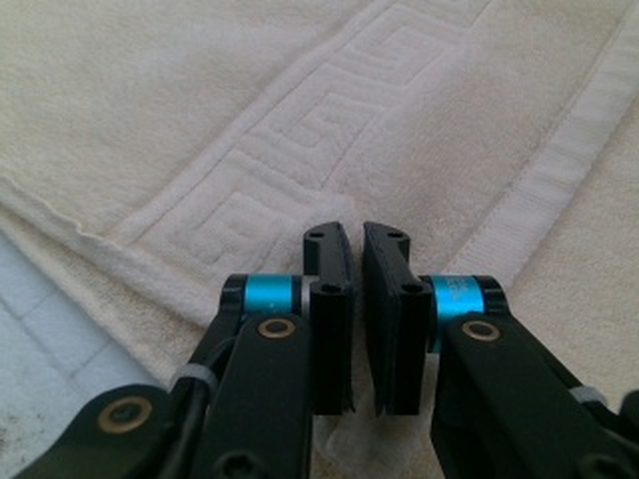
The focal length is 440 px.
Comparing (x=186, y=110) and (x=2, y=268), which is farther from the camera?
(x=186, y=110)

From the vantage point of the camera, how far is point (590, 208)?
13.3cm

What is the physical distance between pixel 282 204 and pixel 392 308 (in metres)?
0.06

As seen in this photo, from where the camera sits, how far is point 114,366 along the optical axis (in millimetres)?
108

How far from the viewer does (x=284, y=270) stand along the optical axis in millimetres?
104

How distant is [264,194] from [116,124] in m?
0.06

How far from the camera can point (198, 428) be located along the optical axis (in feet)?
0.19

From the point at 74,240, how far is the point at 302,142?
0.08 meters

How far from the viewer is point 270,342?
68 mm

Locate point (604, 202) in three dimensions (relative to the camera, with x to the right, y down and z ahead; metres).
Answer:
(0.087, -0.011, 0.134)

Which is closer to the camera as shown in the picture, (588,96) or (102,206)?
(102,206)

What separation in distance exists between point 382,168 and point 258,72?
6.2cm

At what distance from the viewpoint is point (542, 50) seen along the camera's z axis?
16.8 centimetres

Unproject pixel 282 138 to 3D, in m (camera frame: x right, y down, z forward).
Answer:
(-0.012, -0.034, 0.145)

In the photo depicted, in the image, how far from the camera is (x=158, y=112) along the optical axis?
150 mm

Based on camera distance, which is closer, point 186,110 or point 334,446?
point 334,446

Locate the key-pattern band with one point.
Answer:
(306, 140)

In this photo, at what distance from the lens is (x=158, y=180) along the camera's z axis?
13.6 cm
